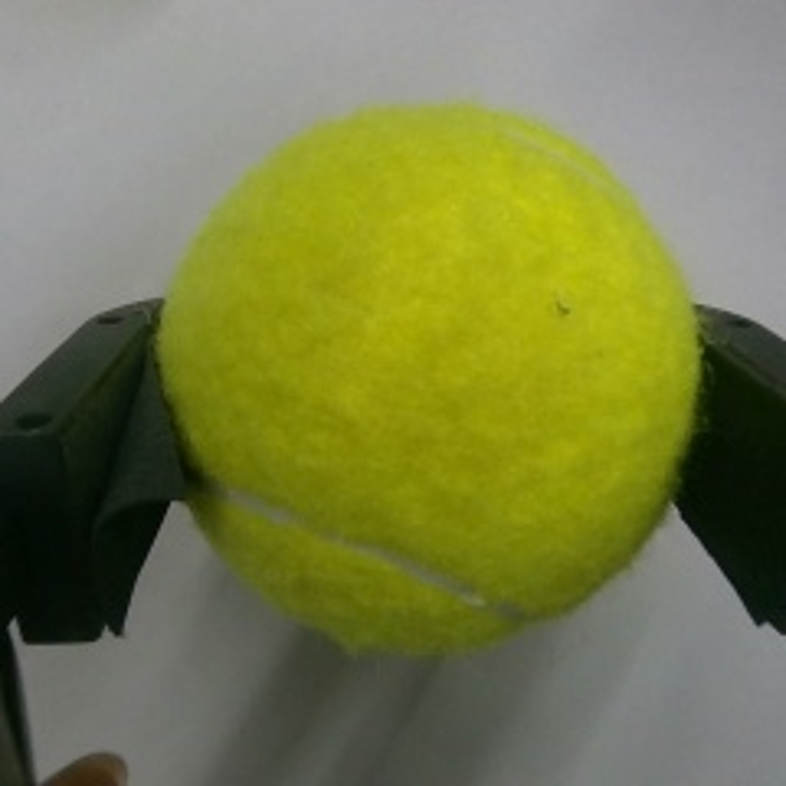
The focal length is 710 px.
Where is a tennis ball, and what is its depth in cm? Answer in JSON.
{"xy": [430, 325], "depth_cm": 6.9}
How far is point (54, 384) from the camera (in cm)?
8.0
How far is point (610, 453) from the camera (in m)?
0.072
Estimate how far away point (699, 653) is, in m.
0.125
